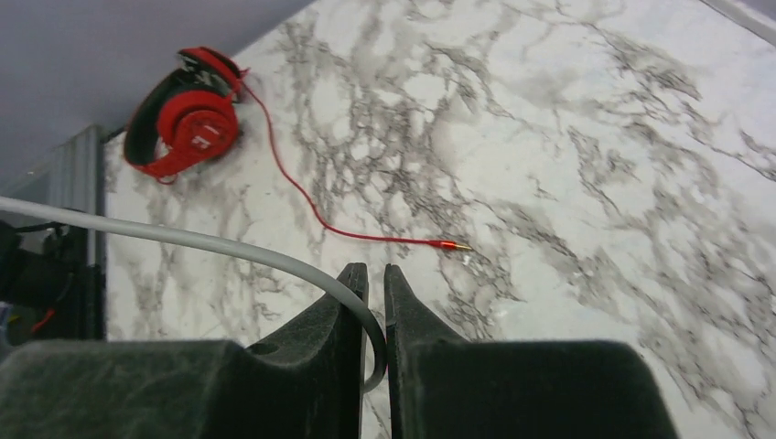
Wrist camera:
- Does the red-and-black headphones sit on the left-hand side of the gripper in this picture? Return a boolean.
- true
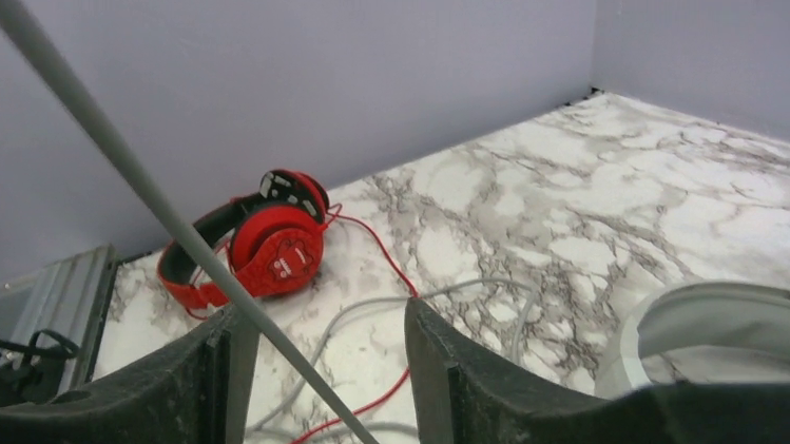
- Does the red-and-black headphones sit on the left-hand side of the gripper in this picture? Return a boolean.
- true
